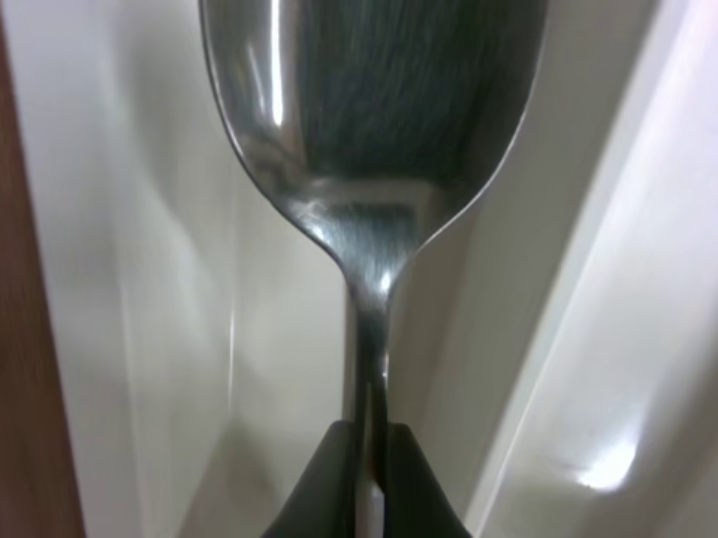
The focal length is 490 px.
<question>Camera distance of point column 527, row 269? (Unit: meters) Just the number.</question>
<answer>0.150</answer>
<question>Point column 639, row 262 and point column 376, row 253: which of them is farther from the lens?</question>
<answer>point column 639, row 262</answer>
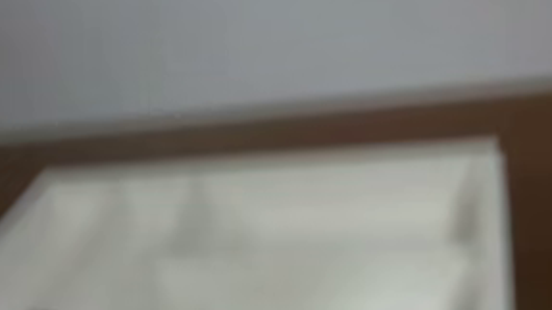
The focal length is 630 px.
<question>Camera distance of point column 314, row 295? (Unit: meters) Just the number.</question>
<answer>0.466</answer>
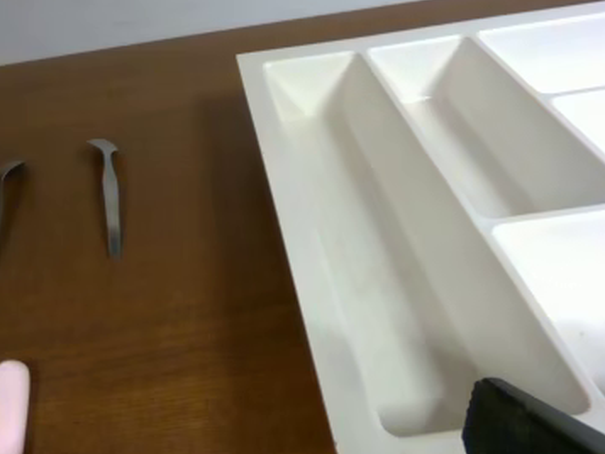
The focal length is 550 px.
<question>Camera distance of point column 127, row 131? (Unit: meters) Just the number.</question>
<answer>0.436</answer>
